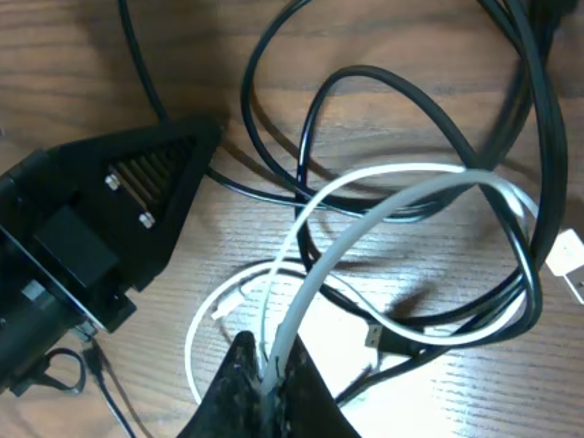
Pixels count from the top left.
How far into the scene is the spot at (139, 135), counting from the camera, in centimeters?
18.8
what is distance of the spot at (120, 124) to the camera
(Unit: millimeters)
252
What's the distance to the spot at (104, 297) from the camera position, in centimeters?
15.4
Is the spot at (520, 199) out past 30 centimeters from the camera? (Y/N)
N
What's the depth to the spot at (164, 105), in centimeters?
23.9
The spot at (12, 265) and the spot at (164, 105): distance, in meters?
0.121
